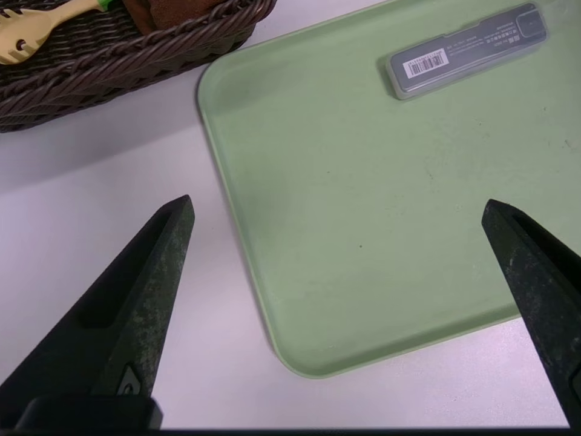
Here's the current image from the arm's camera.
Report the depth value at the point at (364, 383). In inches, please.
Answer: 12.0in.
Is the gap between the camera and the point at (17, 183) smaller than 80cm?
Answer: Yes.
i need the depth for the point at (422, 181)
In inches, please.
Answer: 12.2in.
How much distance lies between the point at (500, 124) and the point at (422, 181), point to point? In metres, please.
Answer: 0.078m.
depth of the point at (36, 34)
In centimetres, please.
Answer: 32.2cm.
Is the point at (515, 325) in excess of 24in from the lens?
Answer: No.
